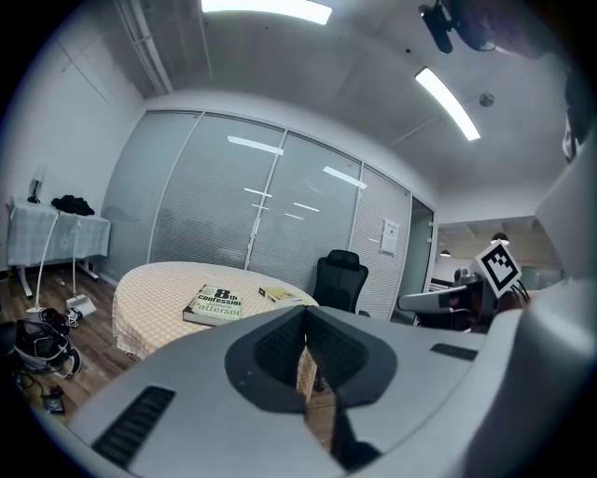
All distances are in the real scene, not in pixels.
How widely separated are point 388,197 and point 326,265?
1459mm

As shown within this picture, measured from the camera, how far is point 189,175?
1203 millimetres

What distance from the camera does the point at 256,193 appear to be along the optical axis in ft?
4.571

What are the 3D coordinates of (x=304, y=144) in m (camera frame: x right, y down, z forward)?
(0.052, -1.160, 1.544)

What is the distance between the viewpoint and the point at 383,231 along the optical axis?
5.972 feet

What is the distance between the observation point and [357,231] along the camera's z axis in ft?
5.586

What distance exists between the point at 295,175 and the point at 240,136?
801 mm

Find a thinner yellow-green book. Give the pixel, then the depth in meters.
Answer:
(280, 295), 0.691 meters

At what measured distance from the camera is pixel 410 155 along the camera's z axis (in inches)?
80.97

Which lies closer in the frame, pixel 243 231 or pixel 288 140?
pixel 243 231

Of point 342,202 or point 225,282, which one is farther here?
point 342,202

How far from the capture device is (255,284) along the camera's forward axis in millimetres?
856

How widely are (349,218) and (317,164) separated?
0.767m

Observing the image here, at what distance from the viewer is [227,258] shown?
1.307 metres

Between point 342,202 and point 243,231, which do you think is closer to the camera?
point 243,231

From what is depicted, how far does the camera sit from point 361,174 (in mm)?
1737

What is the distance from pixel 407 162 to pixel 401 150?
245mm

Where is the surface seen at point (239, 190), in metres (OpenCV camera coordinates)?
(-0.631, -0.491, 1.347)
